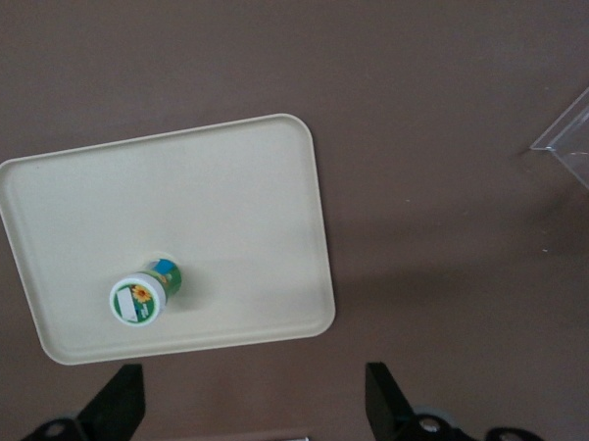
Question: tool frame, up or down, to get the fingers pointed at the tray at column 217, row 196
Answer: up

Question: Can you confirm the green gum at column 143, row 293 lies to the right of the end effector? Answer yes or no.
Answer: no

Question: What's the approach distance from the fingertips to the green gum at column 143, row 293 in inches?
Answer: about 9.0 inches

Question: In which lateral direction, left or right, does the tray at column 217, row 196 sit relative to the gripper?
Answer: left

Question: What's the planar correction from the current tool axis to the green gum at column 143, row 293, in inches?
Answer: 5.2 inches to the left; 1.4 inches down

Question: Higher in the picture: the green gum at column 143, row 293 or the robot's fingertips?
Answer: the green gum at column 143, row 293

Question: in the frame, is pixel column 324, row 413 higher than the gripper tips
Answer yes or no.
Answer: no

